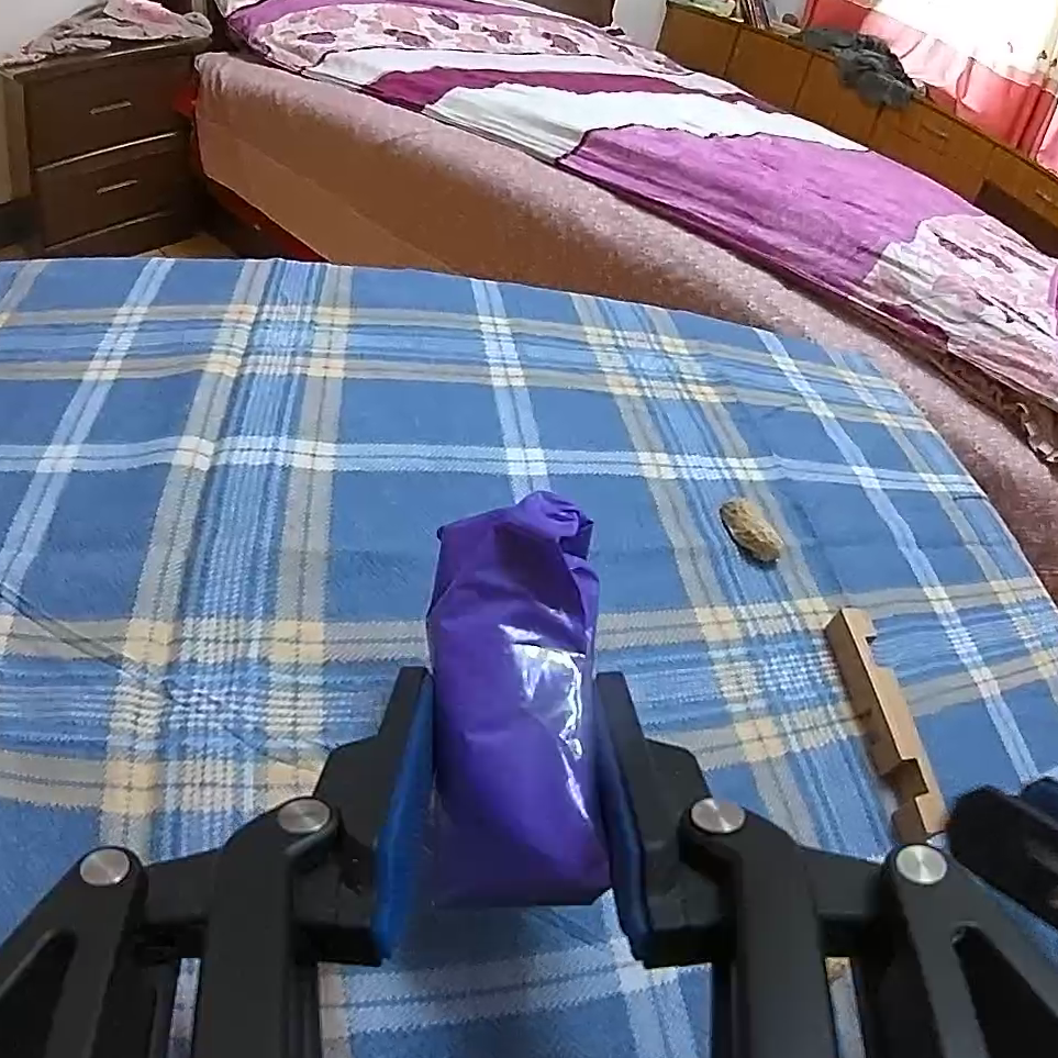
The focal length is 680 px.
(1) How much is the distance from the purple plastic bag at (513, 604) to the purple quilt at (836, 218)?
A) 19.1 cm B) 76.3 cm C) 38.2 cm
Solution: B)
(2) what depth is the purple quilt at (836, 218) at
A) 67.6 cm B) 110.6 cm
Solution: A)
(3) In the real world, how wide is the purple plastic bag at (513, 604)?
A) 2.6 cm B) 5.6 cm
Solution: A)
